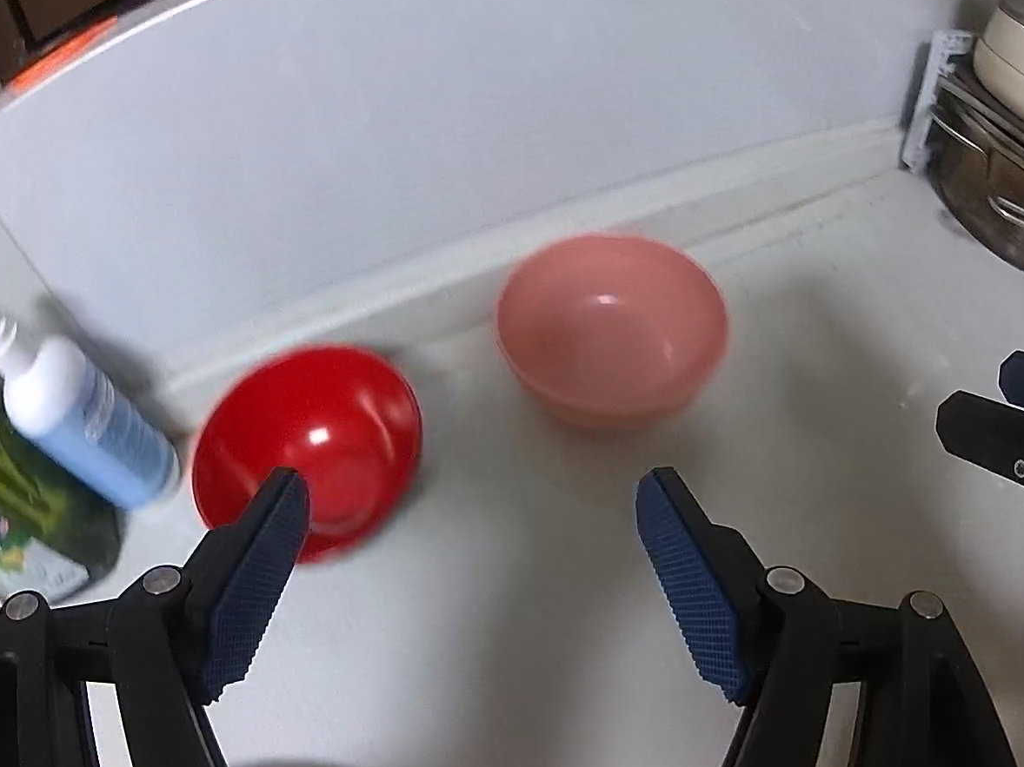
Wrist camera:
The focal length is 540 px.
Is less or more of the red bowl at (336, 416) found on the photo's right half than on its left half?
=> less
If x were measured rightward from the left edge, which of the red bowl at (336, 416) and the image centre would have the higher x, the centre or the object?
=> the centre
